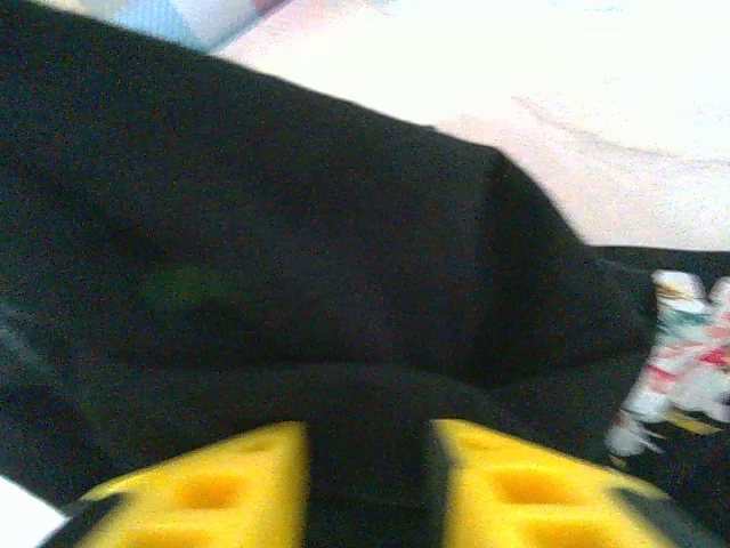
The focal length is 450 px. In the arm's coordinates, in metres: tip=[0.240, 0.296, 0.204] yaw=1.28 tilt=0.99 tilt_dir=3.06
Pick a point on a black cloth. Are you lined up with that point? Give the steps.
Black cloth: at (391, 282)
Where the gripper would land if lowered vertically: (366, 444)
Offset right in the image ≈ 0.007 m
Offset up in the image ≈ 0.036 m
Image right, in the arm's axes = (cos(yaw), sin(yaw)) = (cos(1.28), sin(1.28)) = (0.287, 0.958)
Image up, in the arm's axes = (-sin(yaw), cos(yaw)) = (-0.958, 0.287)
Move = offset right · image right + offset up · image up = 0.007 · (0.287, 0.958) + 0.036 · (-0.958, 0.287) = (-0.032, 0.017) m
Goal = tip + move = (0.240, 0.296) + (-0.032, 0.017) = (0.208, 0.313) m
Distance to move = √((-0.032)² + 0.017²) = 0.036 m
Lined up (within 0.02 m)? 0.036 ≥ 0.02, so no
